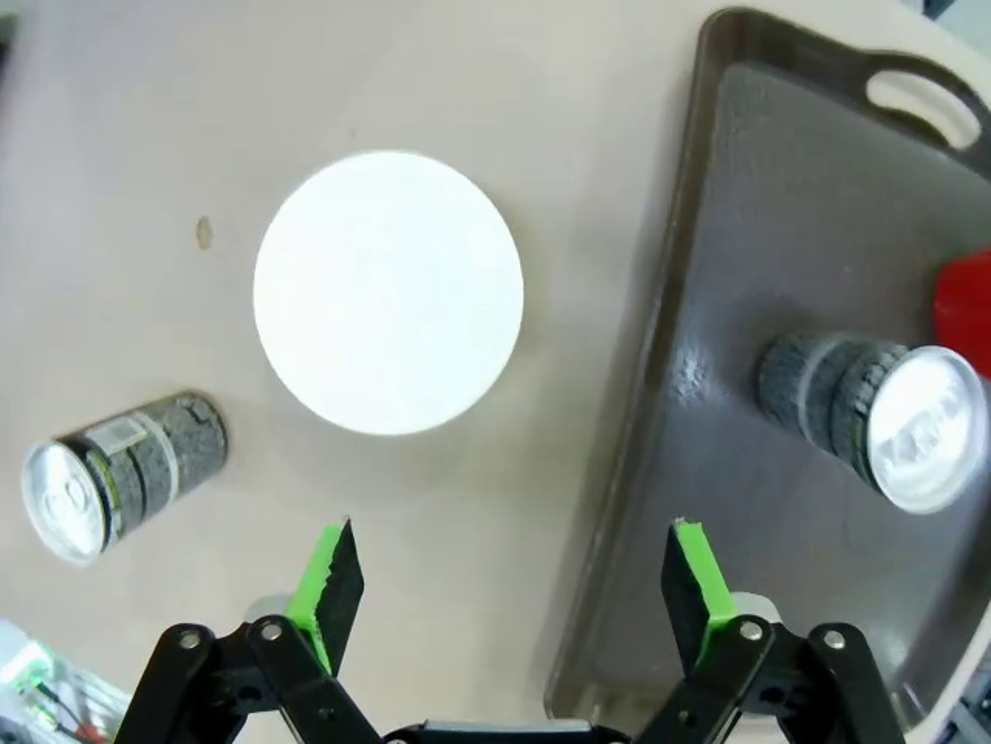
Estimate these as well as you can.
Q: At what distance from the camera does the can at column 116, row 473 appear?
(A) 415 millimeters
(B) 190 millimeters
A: (B)
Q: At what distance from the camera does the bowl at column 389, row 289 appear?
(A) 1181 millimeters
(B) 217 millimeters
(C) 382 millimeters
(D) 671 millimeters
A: (B)
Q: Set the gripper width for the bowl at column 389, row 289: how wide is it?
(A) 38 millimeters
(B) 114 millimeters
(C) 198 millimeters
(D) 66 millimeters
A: (B)
